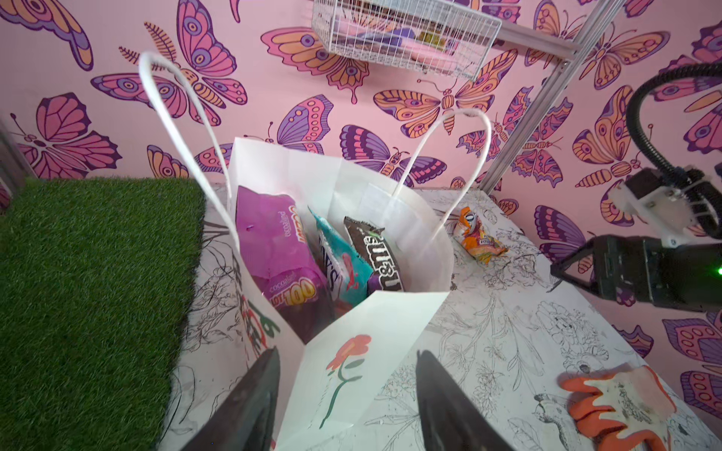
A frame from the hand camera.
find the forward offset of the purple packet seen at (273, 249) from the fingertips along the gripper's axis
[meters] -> about 0.131 m
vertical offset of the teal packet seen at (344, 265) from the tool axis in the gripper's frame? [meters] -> down: 0.058 m
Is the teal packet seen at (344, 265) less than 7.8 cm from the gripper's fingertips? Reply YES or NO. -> NO
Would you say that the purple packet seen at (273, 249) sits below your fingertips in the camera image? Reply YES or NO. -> NO
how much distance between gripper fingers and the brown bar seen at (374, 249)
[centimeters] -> about 16.7 cm
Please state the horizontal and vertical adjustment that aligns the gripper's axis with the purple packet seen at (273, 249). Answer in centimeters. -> left: 6.8 cm, then down: 3.7 cm
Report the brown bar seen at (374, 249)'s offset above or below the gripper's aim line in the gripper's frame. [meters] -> down: 0.053 m
